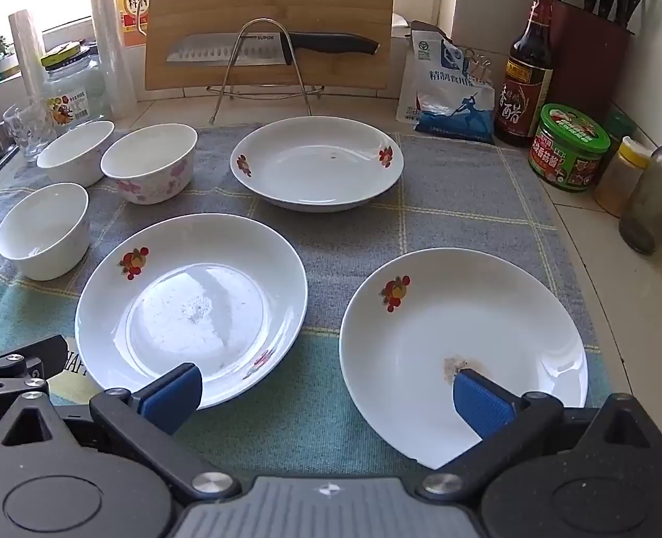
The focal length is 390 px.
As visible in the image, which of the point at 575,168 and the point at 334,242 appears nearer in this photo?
the point at 334,242

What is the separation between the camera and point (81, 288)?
1.035 ft

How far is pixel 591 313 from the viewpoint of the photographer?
31.0cm

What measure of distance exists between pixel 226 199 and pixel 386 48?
303 millimetres

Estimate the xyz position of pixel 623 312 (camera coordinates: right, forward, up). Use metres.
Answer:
(0.294, 0.310, -0.042)

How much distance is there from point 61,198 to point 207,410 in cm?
28.2

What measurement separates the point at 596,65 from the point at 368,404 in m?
0.542

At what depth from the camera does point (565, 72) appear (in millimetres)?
431

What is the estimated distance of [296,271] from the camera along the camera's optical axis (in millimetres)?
296

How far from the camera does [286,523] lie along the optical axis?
4.5cm

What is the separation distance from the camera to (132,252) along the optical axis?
1.021ft

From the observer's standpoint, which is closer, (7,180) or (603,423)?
(603,423)

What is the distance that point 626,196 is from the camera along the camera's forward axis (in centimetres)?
39.2

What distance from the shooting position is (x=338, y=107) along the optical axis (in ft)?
1.858

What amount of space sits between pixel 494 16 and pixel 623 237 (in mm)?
380

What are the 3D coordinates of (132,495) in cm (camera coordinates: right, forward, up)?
(-3.0, 4.6, -3.4)

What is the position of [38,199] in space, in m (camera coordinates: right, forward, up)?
(-0.314, 0.330, 0.077)

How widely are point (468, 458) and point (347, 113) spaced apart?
0.560 meters

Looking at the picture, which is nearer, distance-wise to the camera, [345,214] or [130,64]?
[345,214]

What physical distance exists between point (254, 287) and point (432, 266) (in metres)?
0.145

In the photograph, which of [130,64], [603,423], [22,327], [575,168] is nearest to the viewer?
[603,423]

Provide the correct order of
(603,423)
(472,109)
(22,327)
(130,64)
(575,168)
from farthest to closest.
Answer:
(130,64) > (472,109) > (575,168) > (22,327) > (603,423)

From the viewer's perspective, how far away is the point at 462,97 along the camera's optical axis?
19.12 inches
